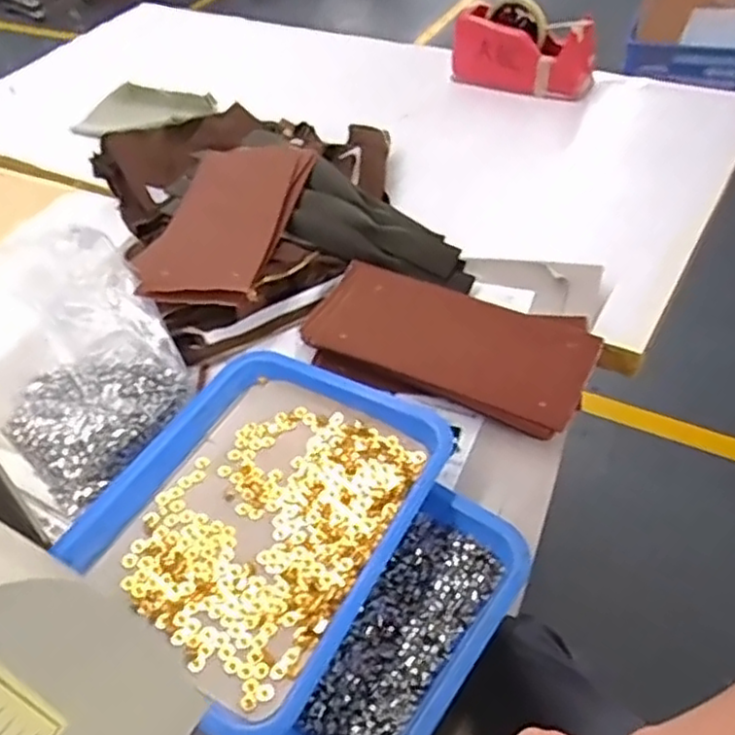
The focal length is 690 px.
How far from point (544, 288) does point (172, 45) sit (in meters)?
0.839

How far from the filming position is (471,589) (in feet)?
1.680

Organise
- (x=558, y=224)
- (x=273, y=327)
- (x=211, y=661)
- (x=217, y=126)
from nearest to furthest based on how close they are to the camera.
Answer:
(x=211, y=661), (x=273, y=327), (x=217, y=126), (x=558, y=224)

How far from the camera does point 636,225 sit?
1172mm

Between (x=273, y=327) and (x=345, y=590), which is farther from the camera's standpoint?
(x=273, y=327)

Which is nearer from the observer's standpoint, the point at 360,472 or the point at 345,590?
the point at 345,590

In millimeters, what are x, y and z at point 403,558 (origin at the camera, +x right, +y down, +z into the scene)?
(28, 148, 532)

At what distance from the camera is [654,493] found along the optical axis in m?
1.405

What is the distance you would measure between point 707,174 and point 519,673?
78.1cm

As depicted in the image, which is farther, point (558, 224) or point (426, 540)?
point (558, 224)

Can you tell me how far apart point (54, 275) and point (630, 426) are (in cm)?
116.1

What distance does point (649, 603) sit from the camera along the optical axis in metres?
1.449

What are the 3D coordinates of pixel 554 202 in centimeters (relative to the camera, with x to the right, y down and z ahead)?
(31.3, -27.5, 115.5)

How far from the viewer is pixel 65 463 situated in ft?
1.928

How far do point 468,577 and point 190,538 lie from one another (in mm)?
215

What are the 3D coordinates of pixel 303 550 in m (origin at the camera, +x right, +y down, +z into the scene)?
(-0.048, 0.138, 0.518)

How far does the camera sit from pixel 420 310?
666 millimetres

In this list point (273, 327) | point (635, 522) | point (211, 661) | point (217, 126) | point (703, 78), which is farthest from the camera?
point (703, 78)

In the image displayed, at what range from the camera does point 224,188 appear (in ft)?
2.405

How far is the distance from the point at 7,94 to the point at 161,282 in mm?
710

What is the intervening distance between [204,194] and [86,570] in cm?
39.8

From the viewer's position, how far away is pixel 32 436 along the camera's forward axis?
59.5cm

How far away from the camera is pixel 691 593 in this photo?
4.632ft
